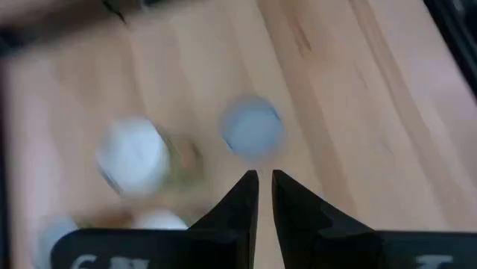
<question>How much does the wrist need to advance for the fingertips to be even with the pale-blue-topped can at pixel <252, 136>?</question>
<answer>About 14.2 cm, forward only.</answer>
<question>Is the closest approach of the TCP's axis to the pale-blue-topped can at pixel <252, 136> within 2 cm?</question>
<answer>No</answer>
